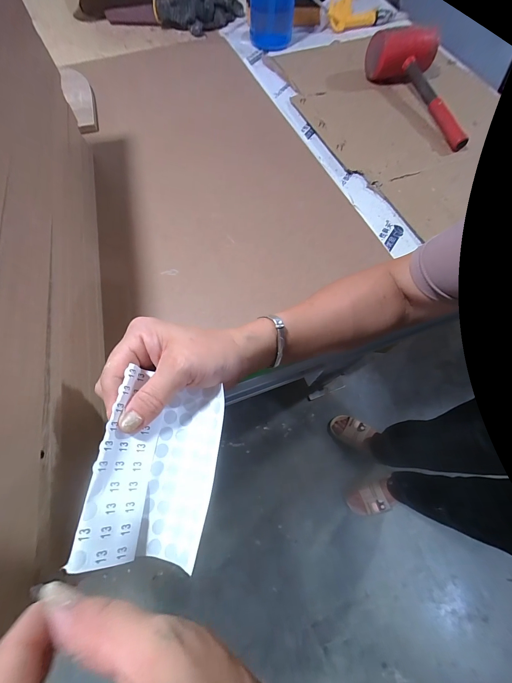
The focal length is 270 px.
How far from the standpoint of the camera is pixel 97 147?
0.49 meters

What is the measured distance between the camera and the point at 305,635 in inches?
35.88

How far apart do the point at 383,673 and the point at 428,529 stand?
0.46 meters

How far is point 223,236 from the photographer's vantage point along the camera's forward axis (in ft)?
1.34

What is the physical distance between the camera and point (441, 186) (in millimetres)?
480

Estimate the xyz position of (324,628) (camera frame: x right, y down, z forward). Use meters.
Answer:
(0.234, 0.973, 0.917)

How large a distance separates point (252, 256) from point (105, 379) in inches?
10.88

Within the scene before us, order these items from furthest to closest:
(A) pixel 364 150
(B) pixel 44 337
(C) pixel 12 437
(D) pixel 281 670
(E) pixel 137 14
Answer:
(D) pixel 281 670 → (E) pixel 137 14 → (A) pixel 364 150 → (B) pixel 44 337 → (C) pixel 12 437

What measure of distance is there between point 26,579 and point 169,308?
27.8 cm

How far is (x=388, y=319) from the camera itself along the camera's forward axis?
30.2cm

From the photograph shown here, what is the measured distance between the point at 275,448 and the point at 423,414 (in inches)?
28.45

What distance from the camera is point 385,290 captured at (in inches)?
11.48

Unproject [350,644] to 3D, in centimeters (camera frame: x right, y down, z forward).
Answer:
(31.6, 100.8, 89.9)

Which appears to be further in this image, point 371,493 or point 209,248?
point 371,493

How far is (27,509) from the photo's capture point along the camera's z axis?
165mm

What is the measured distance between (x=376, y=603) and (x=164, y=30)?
185.3 cm

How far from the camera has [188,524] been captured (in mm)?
183

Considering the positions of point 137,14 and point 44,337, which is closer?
point 44,337

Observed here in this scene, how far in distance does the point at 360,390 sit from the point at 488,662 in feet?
3.14

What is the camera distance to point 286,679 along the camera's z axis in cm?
86.1

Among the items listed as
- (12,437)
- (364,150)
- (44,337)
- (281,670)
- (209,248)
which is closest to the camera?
(12,437)

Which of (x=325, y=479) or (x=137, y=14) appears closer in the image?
(x=137, y=14)

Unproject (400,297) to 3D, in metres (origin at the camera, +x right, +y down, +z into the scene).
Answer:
(0.158, -0.048, 0.295)
